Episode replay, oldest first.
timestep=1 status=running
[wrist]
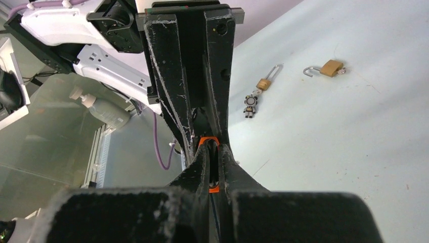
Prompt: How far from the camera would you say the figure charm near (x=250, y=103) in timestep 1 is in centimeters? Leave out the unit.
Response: 53.0

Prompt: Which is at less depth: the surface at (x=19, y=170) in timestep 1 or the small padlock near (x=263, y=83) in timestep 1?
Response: small padlock near (x=263, y=83) in timestep 1

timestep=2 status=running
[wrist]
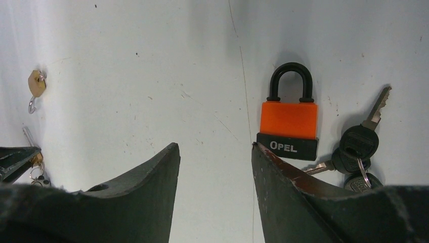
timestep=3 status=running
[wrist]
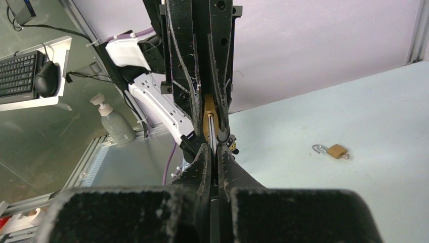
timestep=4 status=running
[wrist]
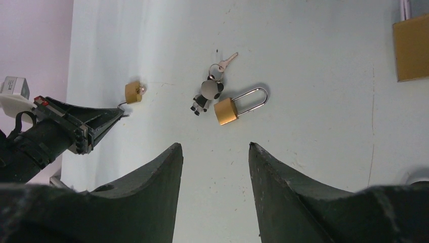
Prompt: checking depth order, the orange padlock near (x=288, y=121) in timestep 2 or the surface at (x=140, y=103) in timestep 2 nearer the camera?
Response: orange padlock near (x=288, y=121) in timestep 2

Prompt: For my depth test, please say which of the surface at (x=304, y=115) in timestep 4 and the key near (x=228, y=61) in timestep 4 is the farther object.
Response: key near (x=228, y=61) in timestep 4

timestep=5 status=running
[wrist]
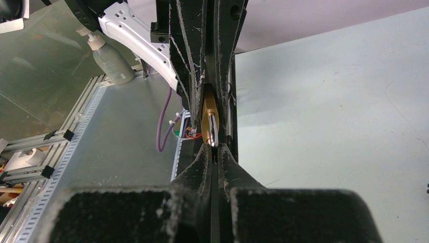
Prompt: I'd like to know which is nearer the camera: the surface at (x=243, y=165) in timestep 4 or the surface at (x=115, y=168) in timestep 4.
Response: surface at (x=243, y=165) in timestep 4

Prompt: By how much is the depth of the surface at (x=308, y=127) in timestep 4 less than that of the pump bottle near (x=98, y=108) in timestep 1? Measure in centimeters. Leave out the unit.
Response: 52.9

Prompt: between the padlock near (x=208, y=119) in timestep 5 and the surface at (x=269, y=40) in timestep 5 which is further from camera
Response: surface at (x=269, y=40) in timestep 5

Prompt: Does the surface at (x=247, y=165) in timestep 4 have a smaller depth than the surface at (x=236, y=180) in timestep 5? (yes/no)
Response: no

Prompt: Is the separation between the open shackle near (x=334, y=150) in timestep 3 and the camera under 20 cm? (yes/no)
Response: no

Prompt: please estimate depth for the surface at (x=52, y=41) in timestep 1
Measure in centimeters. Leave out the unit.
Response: 36.4

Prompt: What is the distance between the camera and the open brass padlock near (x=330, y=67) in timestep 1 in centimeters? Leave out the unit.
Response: 46.2

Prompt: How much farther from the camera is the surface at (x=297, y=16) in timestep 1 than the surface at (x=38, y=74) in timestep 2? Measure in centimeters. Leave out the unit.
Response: 25.7

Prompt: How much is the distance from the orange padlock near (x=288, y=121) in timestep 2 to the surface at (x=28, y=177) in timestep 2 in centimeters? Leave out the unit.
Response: 52.1

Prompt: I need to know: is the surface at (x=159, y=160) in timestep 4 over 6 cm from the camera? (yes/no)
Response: yes

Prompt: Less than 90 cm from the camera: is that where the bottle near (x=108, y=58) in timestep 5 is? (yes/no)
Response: yes

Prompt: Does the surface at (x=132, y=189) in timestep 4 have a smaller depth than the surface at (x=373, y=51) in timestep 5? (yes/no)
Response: yes

